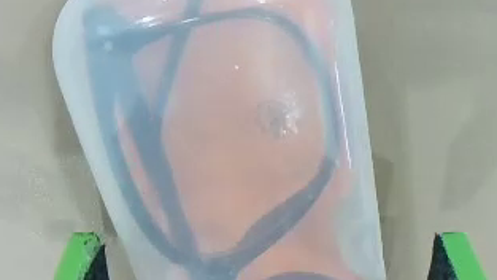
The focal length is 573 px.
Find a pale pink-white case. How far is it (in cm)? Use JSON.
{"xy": [221, 172], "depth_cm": 12.5}
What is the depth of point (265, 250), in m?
0.133
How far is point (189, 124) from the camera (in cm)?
12.2
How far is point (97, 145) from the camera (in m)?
0.122
